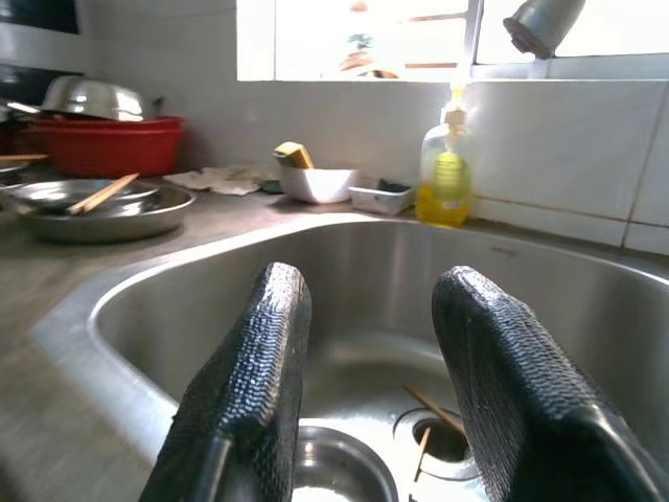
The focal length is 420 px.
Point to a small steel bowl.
(335, 474)
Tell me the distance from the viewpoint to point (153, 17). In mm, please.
Somewhere near 935 mm.
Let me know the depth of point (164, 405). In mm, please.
The depth is 199 mm.
